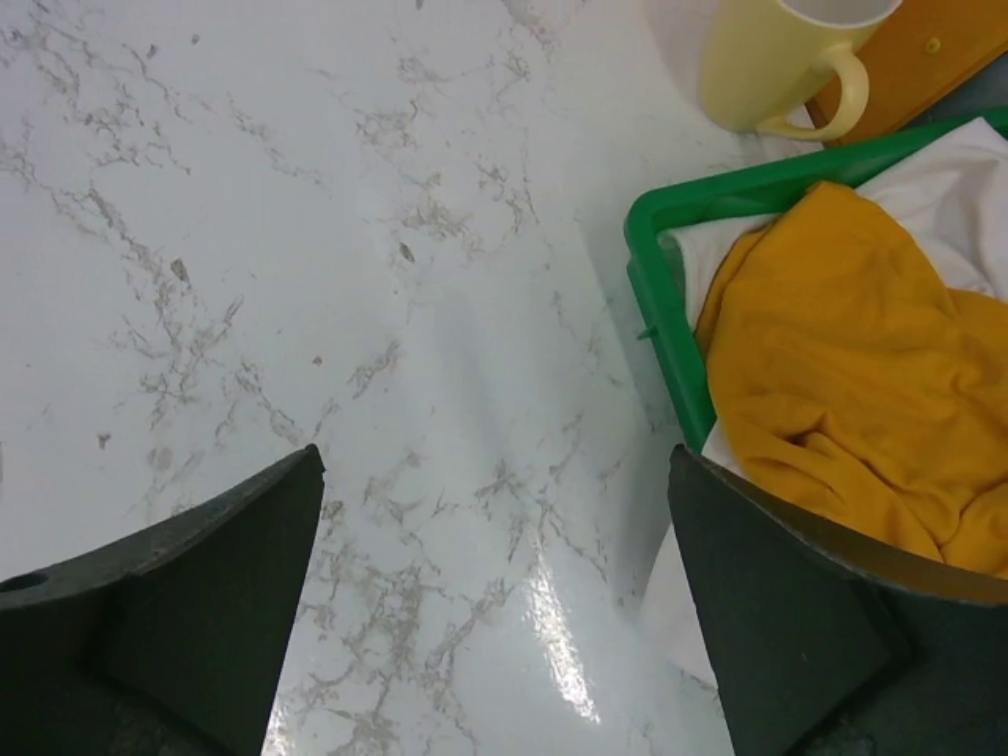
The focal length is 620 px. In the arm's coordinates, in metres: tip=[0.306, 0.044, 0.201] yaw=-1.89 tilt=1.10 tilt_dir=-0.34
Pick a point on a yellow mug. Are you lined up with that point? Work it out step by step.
Yellow mug: at (772, 51)
Where the gripper would land if lowered straight down: (479, 498)
Offset right in the image ~ 0.149 m
Offset up in the image ~ 0.221 m
Image right, in the arm's axes = (cos(yaw), sin(yaw)) = (cos(-1.89), sin(-1.89)) = (-0.314, -0.949)
Image up, in the arm's axes = (-sin(yaw), cos(yaw)) = (0.949, -0.314)
Move = offset right * image right + offset up * image up = 0.149 * (-0.314, -0.949) + 0.221 * (0.949, -0.314) = (0.163, -0.211) m
Target = tip + move = (0.306, 0.044) + (0.163, -0.211) = (0.469, -0.167) m
Length of the move = sqrt(0.163**2 + (-0.211)**2) = 0.267 m
Lined up (within 0.02 m)? 0.267 >= 0.02, so no
